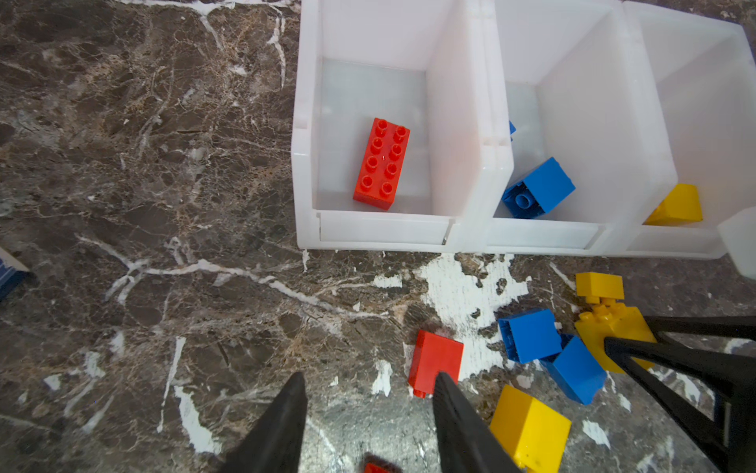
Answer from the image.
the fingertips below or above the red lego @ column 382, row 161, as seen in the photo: below
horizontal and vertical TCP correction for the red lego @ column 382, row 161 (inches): right: 0.5; up: 1.6
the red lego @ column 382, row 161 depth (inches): 8.5
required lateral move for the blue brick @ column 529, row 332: right
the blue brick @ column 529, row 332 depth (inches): 8.3
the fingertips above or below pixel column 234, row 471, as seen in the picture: above
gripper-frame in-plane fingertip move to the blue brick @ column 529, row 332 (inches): right: 5.1; down: 2.8
